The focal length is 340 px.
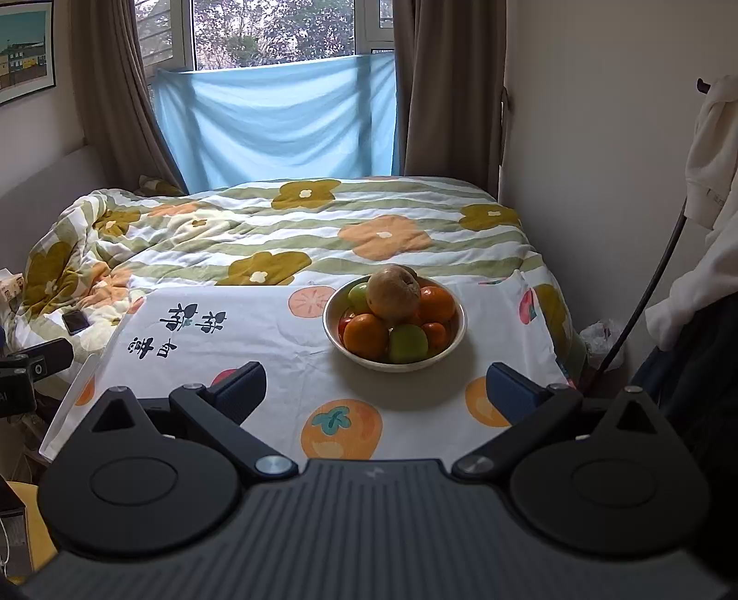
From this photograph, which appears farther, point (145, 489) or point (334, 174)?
point (334, 174)

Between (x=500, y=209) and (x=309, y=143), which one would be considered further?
(x=309, y=143)

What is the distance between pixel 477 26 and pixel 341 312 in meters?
1.493

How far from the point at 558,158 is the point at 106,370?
1406mm

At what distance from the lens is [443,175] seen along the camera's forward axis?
1.666m

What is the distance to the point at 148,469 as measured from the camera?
1.85 inches

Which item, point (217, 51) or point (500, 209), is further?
point (217, 51)

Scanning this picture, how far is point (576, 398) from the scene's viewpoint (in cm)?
7.8

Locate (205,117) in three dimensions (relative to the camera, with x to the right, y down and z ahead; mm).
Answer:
(-899, -891, 1544)

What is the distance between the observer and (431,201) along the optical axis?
1.315 metres

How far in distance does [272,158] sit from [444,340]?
1.597 metres

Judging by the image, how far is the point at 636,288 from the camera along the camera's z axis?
729mm

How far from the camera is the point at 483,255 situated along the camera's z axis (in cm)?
99.1

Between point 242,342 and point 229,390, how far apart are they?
0.422 meters

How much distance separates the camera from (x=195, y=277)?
0.980 meters

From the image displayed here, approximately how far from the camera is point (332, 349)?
477 millimetres

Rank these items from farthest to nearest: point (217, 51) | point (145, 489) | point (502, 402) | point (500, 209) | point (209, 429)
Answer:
point (217, 51)
point (500, 209)
point (502, 402)
point (209, 429)
point (145, 489)

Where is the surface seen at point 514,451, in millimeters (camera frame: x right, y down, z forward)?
(29, 35, 61)

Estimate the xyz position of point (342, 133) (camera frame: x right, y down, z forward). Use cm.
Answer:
(-15.8, -78.4, 168.3)

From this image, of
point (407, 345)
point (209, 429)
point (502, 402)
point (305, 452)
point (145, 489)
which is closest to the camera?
point (145, 489)

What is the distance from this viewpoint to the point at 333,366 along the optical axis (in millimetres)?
454

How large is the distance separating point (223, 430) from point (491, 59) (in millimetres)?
1743

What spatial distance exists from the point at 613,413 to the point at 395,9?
1694mm
